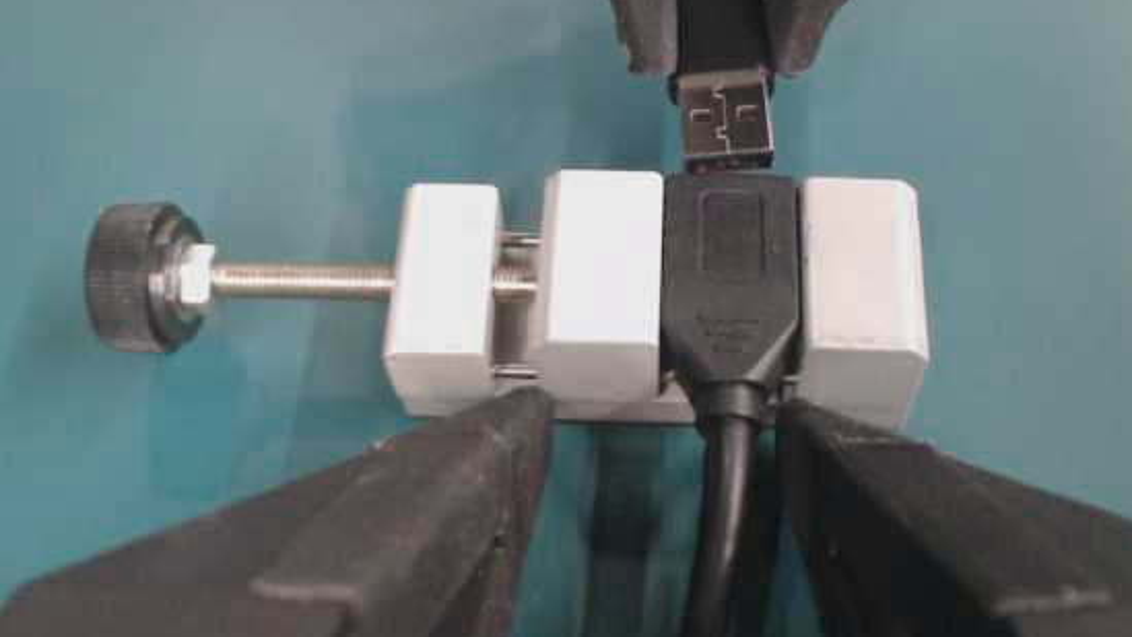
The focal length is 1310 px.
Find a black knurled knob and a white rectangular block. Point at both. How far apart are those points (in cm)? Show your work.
Black knurled knob: at (145, 277), depth ≈ 15.1 cm
White rectangular block: at (856, 295), depth ≈ 14.7 cm
Offset in the image plane ≈ 8.1 cm
Depth offset = 15.1 − 14.7 = 0.4 cm
Straight-line distance = √(offset in the image plane² + depth offset²) = √(8.1² + 0.4²) = 8.1 cm
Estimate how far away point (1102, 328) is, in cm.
17.5
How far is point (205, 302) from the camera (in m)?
0.157
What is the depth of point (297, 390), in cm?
16.9
